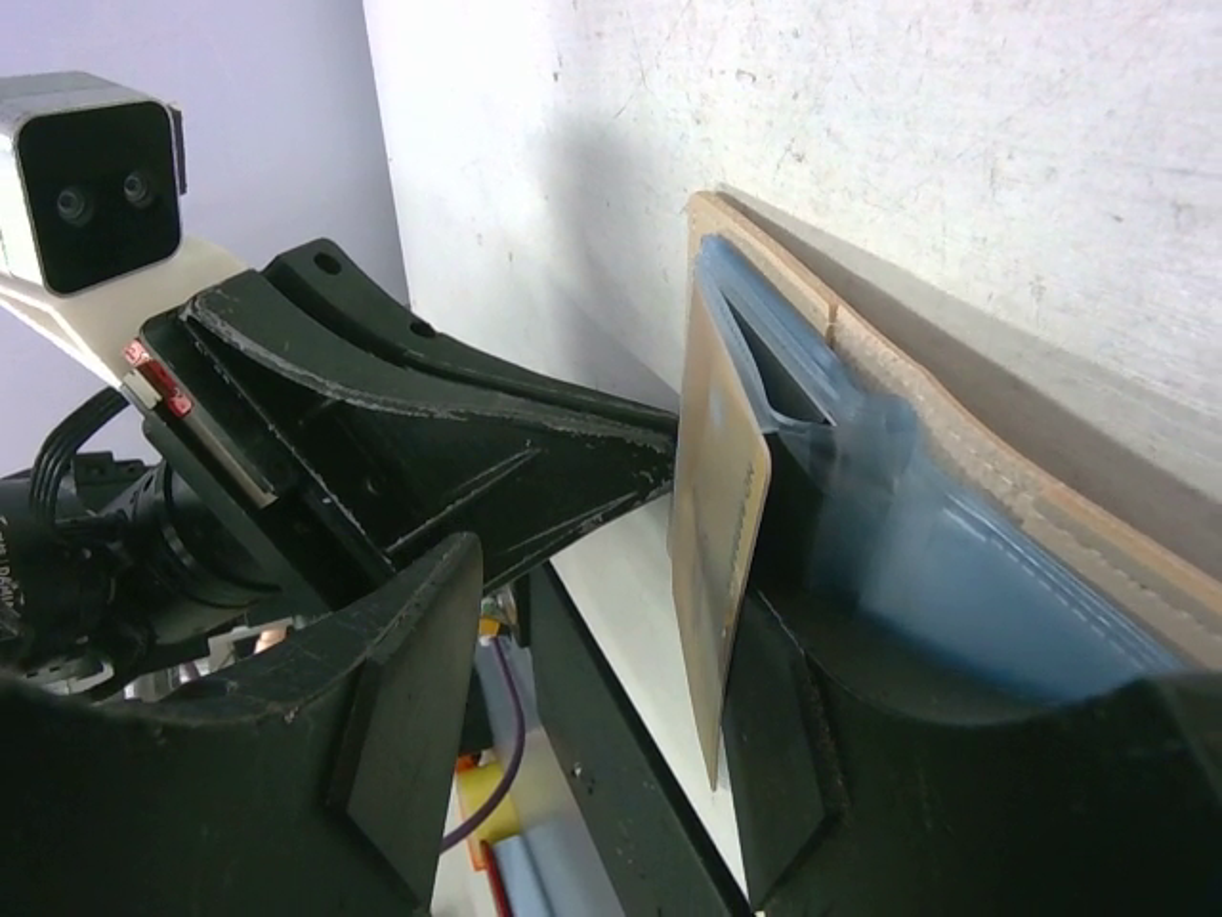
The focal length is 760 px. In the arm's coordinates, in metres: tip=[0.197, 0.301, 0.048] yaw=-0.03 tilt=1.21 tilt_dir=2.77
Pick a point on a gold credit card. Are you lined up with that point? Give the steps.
Gold credit card: pixel (722, 472)
Where the gripper would land if it went straight down: (686, 527)
Error right in the picture: about 0.016 m
Error up in the picture: about 0.023 m
Picture right, in the arm's axes = (cos(yaw), sin(yaw)) = (cos(-0.03), sin(-0.03)) = (1.000, -0.030)
Picture up, in the arm's axes = (-sin(yaw), cos(yaw)) = (0.030, 1.000)
Move = error right * picture right + error up * picture up = 0.016 * (1.000, -0.030) + 0.023 * (0.030, 1.000) = (0.017, 0.023) m
Goal = tip + move = (0.197, 0.301) + (0.017, 0.023) = (0.214, 0.324) m
Distance to move = sqrt(0.017^2 + 0.023^2) = 0.029 m
Lined up (within 0.02 m)? 0.029 >= 0.02, so no
